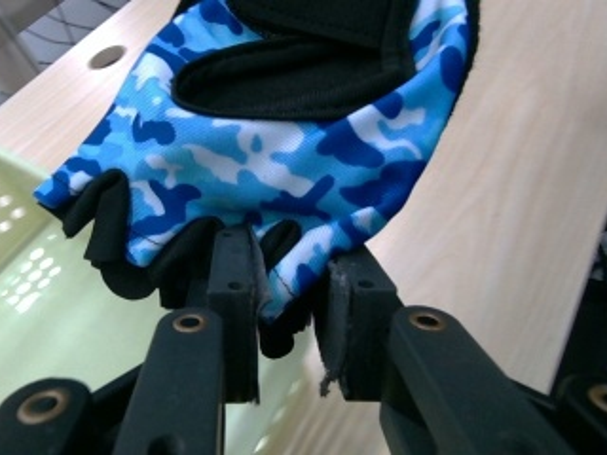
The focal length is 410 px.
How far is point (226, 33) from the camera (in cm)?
9.6
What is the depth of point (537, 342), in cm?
20.7
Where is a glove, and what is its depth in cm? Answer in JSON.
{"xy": [268, 129], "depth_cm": 8.2}
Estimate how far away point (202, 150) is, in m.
0.085
